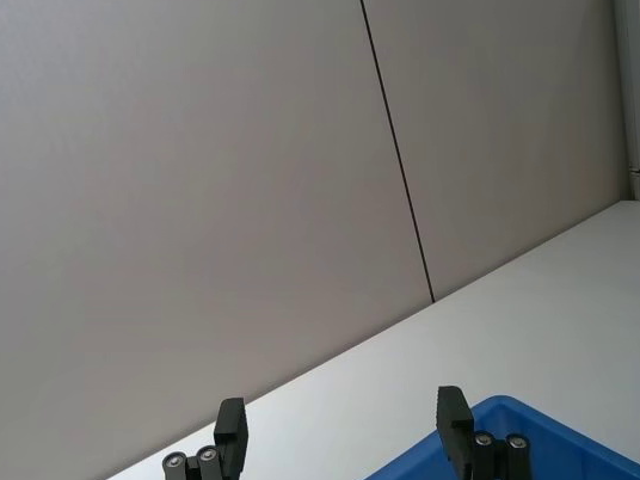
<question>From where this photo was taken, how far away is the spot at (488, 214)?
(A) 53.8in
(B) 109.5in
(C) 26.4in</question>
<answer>(C)</answer>
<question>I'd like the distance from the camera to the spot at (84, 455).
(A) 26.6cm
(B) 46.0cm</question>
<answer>(B)</answer>
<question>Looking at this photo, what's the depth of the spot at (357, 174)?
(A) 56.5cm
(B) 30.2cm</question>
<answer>(A)</answer>
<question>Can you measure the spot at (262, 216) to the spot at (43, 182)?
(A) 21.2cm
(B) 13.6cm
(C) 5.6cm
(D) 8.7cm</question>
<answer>(A)</answer>
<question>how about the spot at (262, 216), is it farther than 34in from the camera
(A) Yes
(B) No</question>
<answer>(B)</answer>
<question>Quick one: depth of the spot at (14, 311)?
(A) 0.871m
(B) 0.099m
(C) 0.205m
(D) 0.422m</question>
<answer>(D)</answer>
